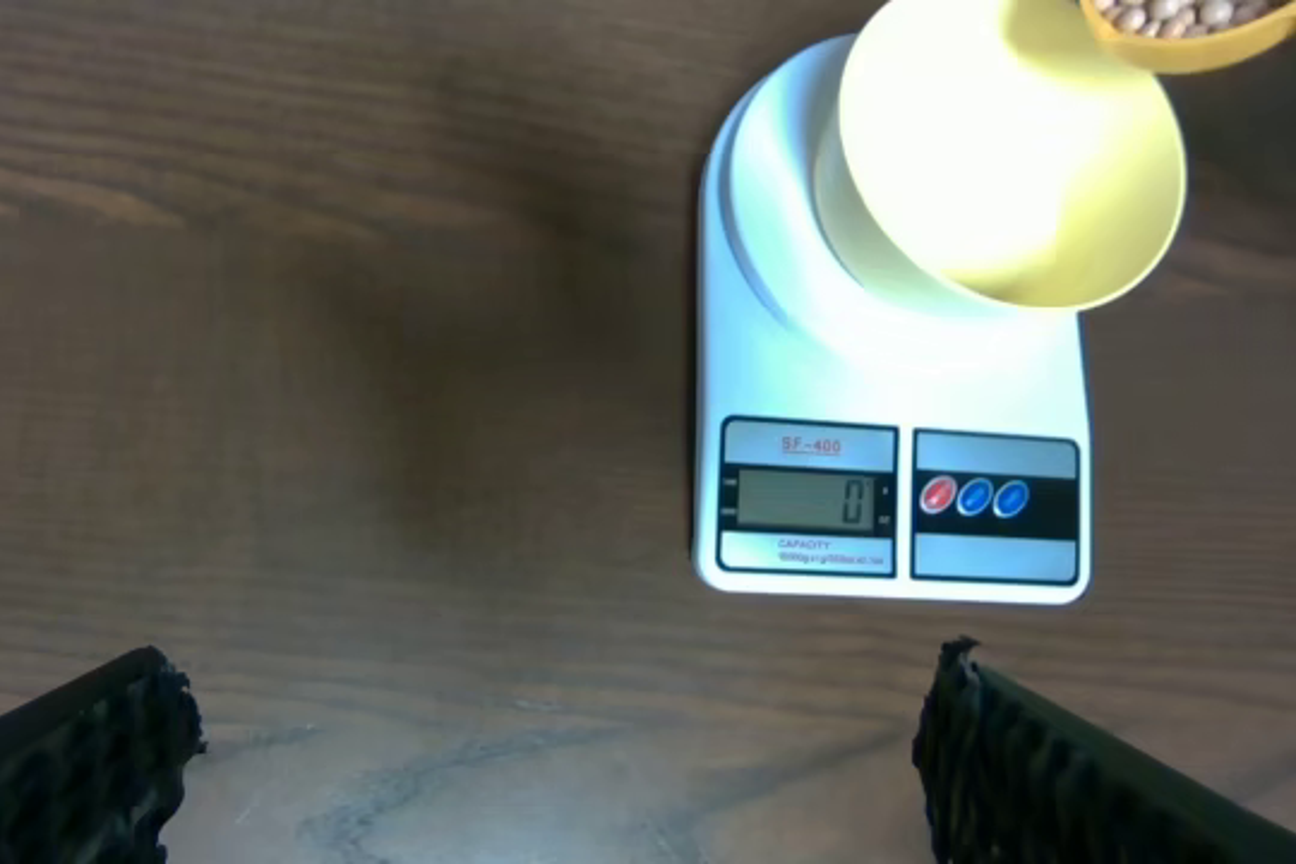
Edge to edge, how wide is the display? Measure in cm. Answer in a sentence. The width across the display works out to 2.1 cm.
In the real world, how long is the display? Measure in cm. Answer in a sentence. Lengthwise, the display comes in at around 5.0 cm.
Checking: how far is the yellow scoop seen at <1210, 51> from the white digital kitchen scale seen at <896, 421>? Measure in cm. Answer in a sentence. The vector from the yellow scoop seen at <1210, 51> to the white digital kitchen scale seen at <896, 421> has a length of 13.7 cm.
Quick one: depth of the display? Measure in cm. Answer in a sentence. The camera's distance to the display comes out to 27.9 cm.
